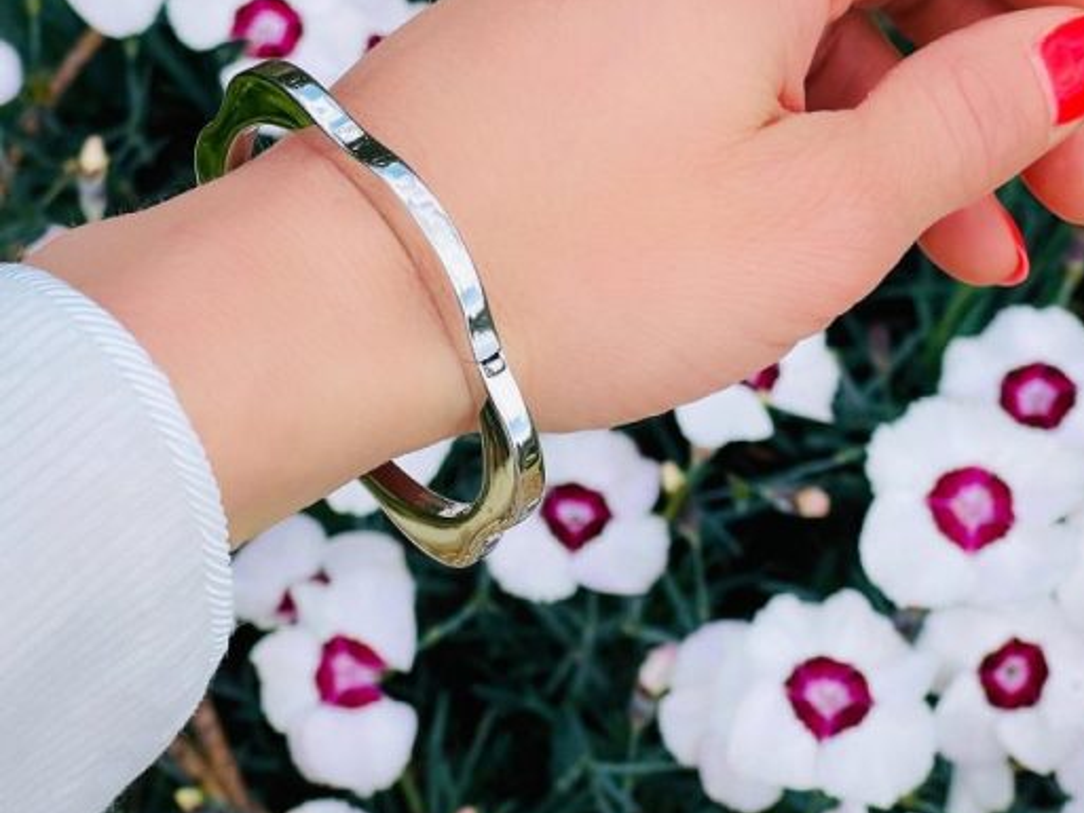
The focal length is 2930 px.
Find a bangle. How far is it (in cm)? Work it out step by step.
Pixel: (453, 256)
Endpoints: (271, 58), (508, 526)
Apparent span = √((508 − 271)² + (526 − 58)²) = 525 px
Actual span ≈ 6.6 cm
Depth = focal length × actual span / apparent span = 2930 × 6.6 / 525 = 36.8 cm
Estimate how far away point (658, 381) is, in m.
0.38
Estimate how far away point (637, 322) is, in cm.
37.1
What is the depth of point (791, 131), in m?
0.37
